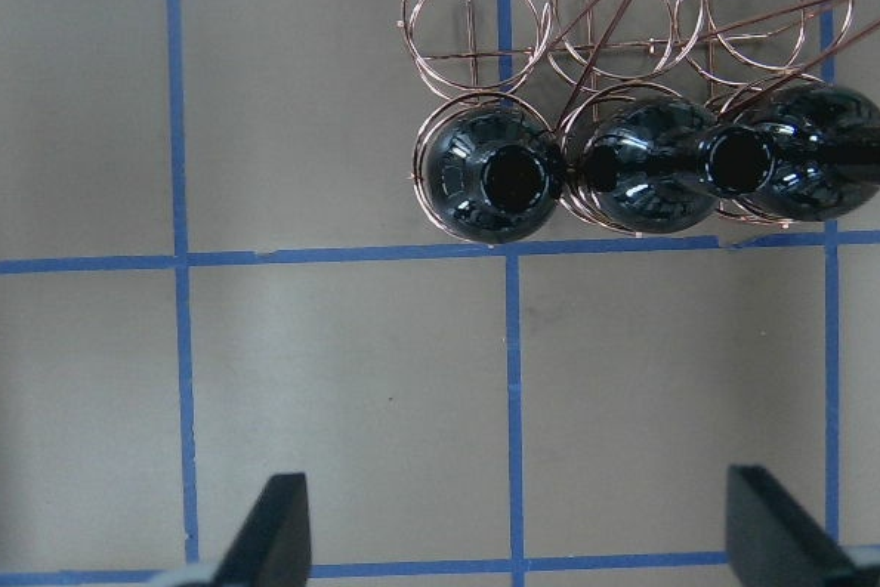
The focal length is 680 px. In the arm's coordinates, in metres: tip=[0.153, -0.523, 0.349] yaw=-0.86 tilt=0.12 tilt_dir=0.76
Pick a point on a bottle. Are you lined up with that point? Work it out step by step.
Bottle: pixel (837, 150)
Going straight down, the gripper lands at: (483, 323)
Offset right in the image ~ 0.155 m
Offset up in the image ~ 0.097 m
Image right, in the arm's axes = (cos(yaw), sin(yaw)) = (cos(-0.86), sin(-0.86)) = (0.652, -0.758)
Image up, in the arm's axes = (-sin(yaw), cos(yaw)) = (0.758, 0.652)
Move = offset right * image right + offset up * image up = 0.155 * (0.652, -0.758) + 0.097 * (0.758, 0.652) = (0.175, -0.054) m
Target = tip + move = (0.153, -0.523) + (0.175, -0.054) = (0.328, -0.577) m
Distance to move = sqrt(0.175**2 + (-0.054)**2) = 0.183 m
Lined up (within 0.02 m)? 0.183 >= 0.02, so no
